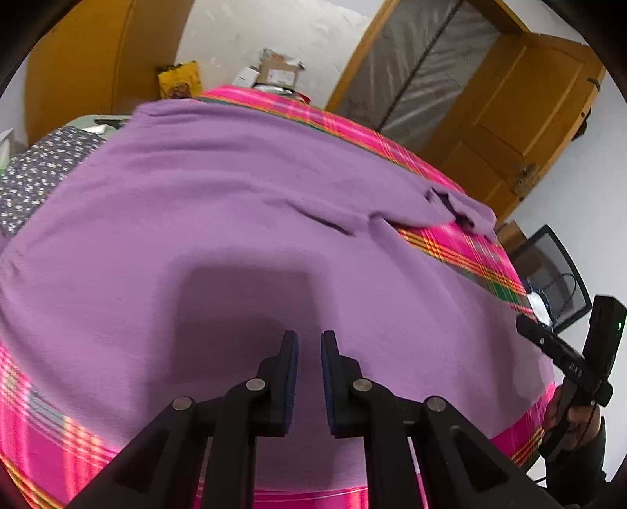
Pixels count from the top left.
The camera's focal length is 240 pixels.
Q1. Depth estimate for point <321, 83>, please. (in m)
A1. roughly 1.01m

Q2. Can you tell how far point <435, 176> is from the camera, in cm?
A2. roughly 55cm

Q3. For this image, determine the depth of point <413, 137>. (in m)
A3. roughly 1.50m

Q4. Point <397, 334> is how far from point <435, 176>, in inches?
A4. roughly 22in

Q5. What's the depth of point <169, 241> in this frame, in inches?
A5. roughly 5in

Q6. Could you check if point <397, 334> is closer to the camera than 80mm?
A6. no

